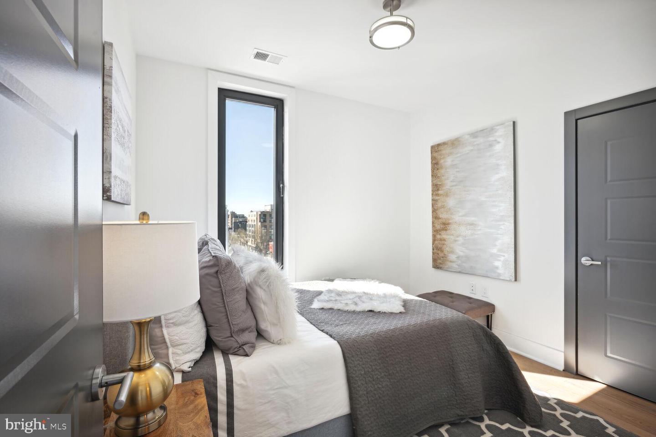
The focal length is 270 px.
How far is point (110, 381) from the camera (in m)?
0.503
